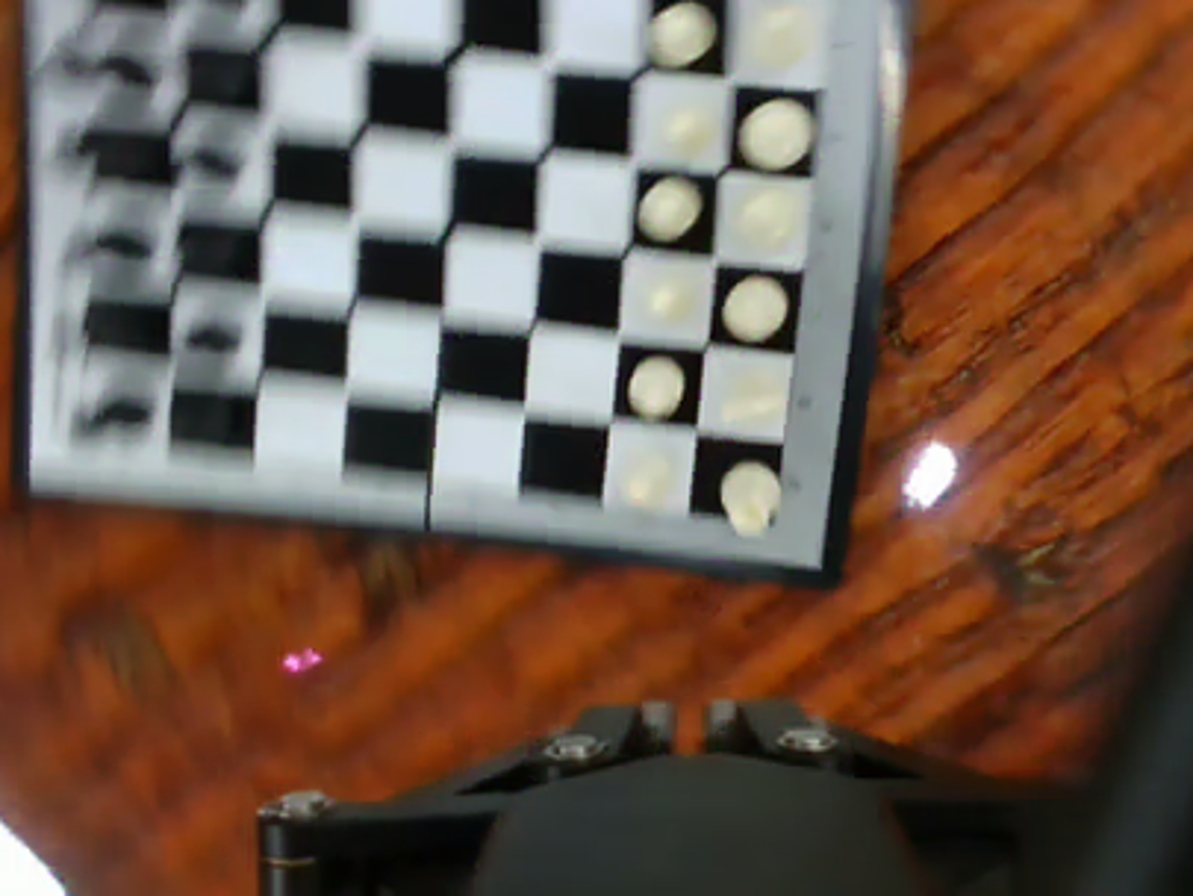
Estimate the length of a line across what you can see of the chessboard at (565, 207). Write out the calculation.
Actual size: about 21.9 cm
Edge pixels: (27, 207), (888, 207)
Size in the image = 888 - 27 = 861 px
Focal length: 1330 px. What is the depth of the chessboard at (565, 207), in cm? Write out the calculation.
Depth = focal length * actual size / size in the image = 1330 * 21.9 / 861 = 33.8 cm
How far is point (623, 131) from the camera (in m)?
0.332
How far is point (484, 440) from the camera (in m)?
0.348
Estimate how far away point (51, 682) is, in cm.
37.8
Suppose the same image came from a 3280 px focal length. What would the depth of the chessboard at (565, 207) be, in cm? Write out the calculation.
Depth = focal length * actual size / size in the image = 3280 * 21.9 / 861 = 83.4 cm
